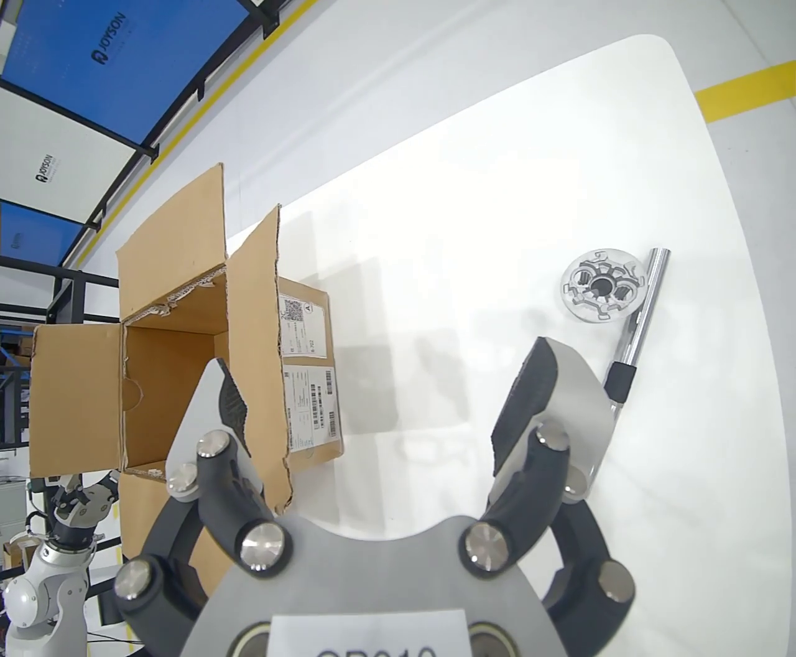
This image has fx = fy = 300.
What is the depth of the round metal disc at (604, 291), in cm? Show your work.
Real size ≈ 5.8 cm
Edges: (604, 249), (604, 322)
Size in the image = 322 − 249 = 73 px
Depth = focal length × real size ÷ size in the image = 300 × 5.8 ÷ 73 = 23.8 cm
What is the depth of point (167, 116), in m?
2.056
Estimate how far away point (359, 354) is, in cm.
41.4
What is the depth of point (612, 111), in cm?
28.1
